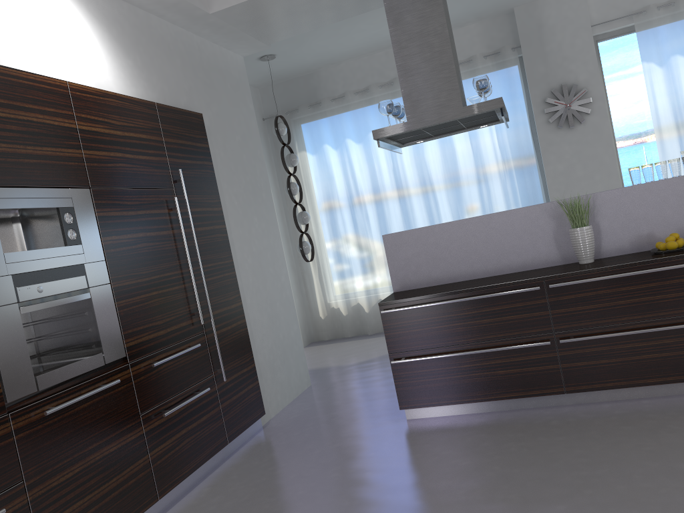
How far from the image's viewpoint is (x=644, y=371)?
3609 millimetres

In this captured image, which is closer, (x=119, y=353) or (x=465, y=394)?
(x=119, y=353)

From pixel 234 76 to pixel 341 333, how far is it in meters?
3.79

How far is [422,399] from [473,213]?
11.9 ft

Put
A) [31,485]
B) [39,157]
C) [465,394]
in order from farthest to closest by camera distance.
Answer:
[465,394]
[39,157]
[31,485]

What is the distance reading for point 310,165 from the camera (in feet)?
25.5

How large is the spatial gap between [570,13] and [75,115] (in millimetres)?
5520

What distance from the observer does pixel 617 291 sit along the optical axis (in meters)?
3.61

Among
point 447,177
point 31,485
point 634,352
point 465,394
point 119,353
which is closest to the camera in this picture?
point 31,485

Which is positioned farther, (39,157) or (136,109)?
(136,109)

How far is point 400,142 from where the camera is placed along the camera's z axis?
5.09 metres

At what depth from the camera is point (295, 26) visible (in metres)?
5.10

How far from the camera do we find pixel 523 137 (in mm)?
6893

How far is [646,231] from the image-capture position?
3953 millimetres

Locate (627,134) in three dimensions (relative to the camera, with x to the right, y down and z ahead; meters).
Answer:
(3.26, -1.39, 6.76)

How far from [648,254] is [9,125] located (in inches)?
147

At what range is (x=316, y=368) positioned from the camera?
6.42m

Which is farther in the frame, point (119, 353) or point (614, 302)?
point (614, 302)

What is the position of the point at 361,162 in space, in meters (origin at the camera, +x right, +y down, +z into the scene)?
(0.24, -1.19, 7.53)

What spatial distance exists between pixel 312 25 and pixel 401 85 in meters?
1.26

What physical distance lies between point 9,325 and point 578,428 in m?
3.03

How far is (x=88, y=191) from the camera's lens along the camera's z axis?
3262 mm

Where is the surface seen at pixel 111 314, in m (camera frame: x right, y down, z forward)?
(-1.27, 0.32, 3.26)
